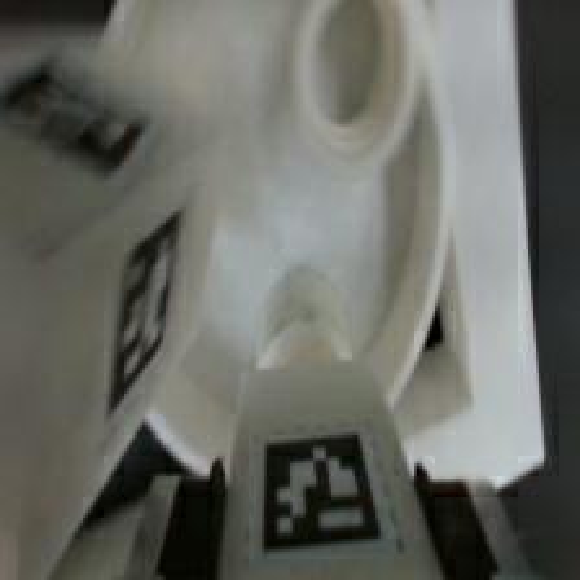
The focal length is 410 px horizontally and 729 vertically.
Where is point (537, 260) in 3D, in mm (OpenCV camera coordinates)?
(87, -5, 147)

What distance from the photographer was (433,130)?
0.365ft

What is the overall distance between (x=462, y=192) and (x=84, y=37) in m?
0.12

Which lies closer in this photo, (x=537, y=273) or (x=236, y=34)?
(x=236, y=34)

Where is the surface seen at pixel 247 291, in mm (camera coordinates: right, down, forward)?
(-16, 1, 142)

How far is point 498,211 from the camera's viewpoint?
11.5cm

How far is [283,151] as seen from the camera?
134 mm

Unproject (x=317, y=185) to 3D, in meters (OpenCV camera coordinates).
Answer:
(0.008, -0.019, 0.135)

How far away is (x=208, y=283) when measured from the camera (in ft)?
0.46

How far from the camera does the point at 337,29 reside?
12.6cm

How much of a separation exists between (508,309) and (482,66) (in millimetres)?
41

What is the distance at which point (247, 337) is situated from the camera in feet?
0.48

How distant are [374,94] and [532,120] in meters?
0.06

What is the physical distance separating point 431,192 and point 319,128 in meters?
0.04

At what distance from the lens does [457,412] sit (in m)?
0.13

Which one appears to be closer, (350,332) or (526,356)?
(526,356)

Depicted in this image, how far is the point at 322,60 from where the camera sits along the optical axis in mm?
129

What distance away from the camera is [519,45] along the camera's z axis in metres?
0.14

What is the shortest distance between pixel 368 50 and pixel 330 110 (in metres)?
0.01

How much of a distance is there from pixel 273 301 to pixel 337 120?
1.58 inches

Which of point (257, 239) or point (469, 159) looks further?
point (257, 239)
